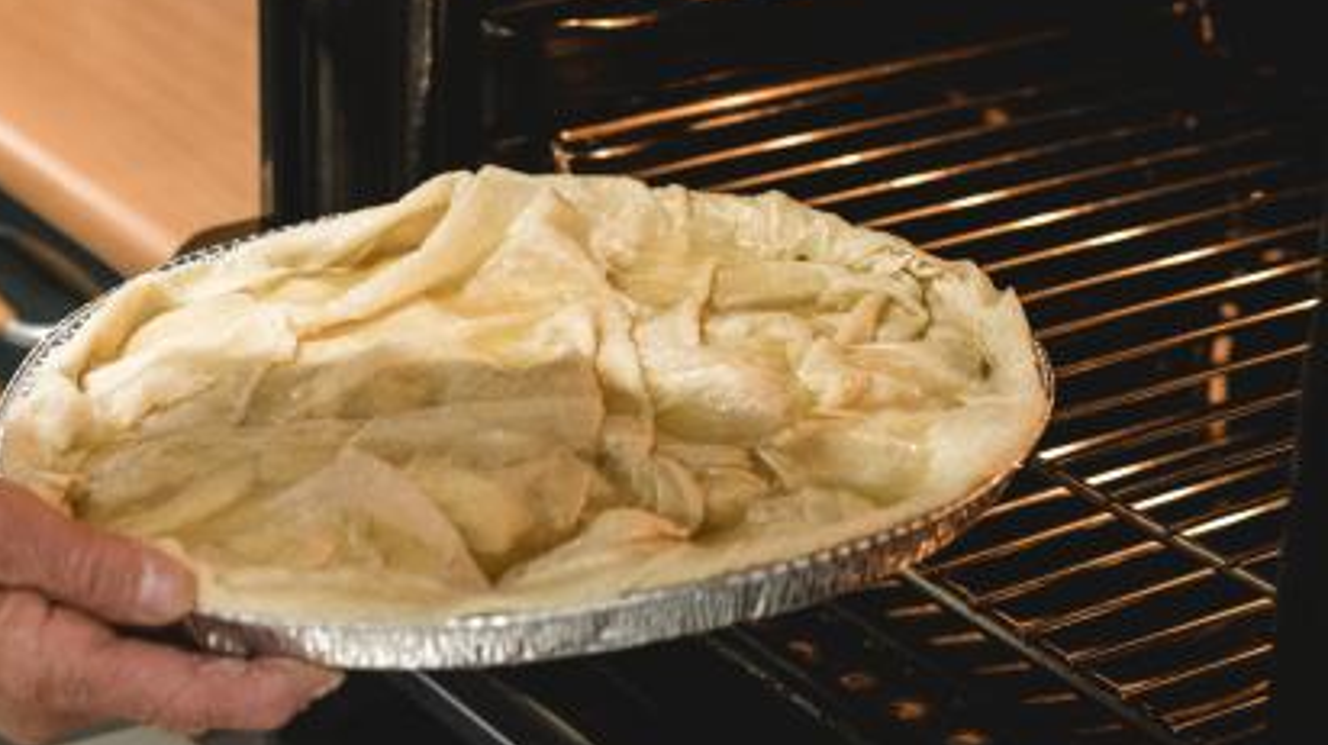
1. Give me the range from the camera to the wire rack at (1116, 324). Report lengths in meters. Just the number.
1.53
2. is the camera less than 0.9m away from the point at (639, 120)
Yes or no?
no
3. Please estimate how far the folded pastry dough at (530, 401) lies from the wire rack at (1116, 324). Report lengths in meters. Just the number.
0.31
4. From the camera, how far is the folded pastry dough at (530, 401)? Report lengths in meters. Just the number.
1.30
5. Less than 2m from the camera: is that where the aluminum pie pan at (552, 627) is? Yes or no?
yes
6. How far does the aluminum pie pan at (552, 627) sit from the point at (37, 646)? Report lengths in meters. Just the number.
0.15
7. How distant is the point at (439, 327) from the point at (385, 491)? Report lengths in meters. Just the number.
0.11
